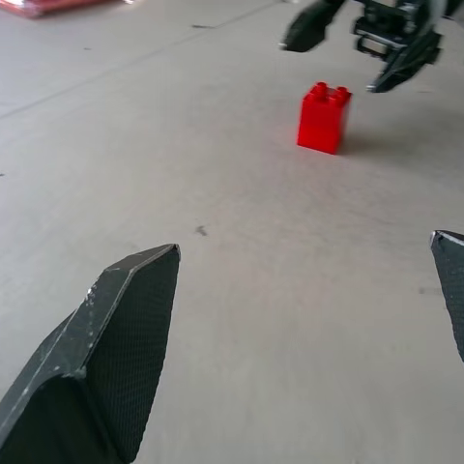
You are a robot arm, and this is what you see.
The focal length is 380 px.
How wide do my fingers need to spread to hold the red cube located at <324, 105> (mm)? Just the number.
32
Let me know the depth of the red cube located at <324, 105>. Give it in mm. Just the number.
267
